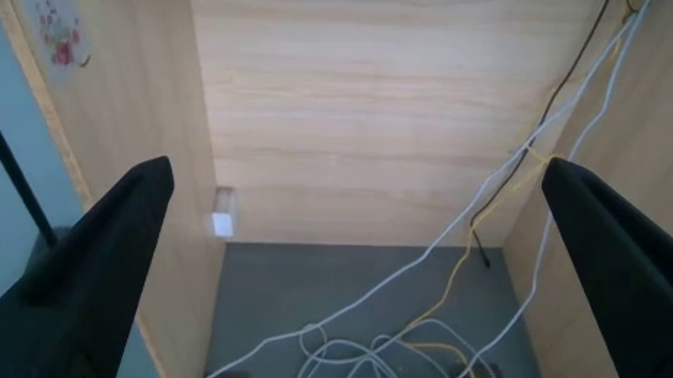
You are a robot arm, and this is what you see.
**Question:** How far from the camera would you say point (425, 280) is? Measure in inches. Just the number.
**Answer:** 47

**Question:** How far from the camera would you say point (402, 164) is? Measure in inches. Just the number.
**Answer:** 42

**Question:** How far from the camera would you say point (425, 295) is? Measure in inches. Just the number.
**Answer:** 46

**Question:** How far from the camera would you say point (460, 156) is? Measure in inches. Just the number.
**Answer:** 42

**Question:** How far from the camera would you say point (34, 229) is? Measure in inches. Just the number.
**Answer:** 44

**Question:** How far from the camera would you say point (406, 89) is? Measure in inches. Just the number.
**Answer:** 37

